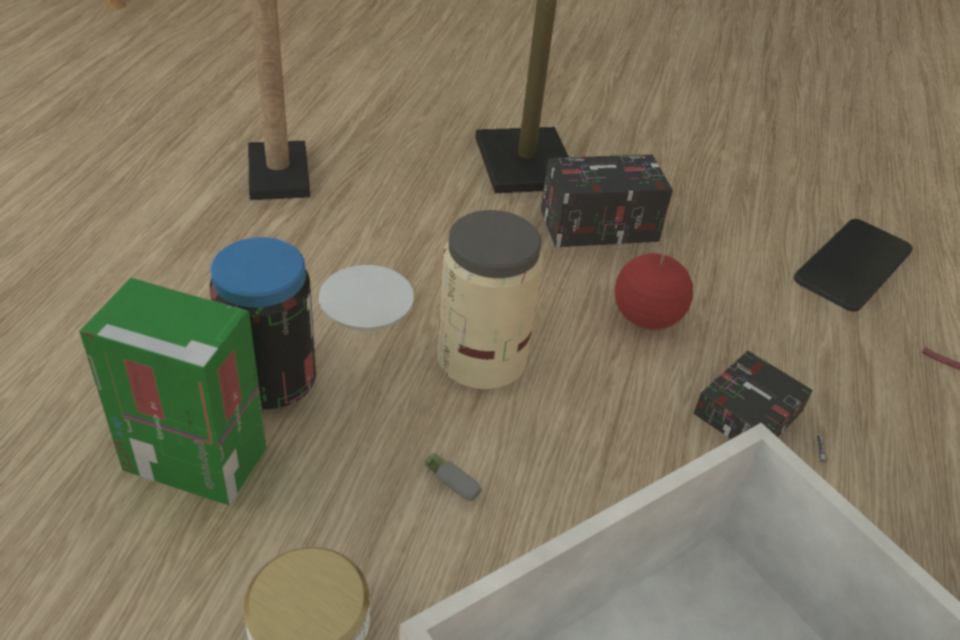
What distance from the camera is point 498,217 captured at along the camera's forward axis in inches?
30.17

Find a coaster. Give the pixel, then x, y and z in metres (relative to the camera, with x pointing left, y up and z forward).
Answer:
(366, 297), at (0.112, 0.022, 0.892)

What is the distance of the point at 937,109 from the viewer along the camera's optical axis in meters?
1.279

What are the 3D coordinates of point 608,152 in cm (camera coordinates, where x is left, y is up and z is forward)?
(-16.0, 20.9, 112.9)

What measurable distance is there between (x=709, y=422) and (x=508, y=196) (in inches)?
14.71

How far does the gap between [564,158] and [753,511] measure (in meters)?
0.454

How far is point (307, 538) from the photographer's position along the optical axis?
69.3 cm

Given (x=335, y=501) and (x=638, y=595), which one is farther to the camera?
(x=335, y=501)

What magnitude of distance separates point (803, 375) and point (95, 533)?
634 millimetres

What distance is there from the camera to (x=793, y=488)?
0.632m

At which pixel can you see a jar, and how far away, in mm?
[488, 298], 739 mm

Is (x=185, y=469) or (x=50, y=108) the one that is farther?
(x=50, y=108)

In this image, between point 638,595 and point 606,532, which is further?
point 638,595

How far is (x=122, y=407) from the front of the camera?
664 mm

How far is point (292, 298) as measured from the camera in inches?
28.13

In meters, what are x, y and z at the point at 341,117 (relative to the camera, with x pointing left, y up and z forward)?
(0.174, 0.255, 1.141)

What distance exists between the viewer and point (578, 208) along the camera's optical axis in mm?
948

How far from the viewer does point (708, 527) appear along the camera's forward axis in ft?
2.285

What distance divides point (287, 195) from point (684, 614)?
608 millimetres
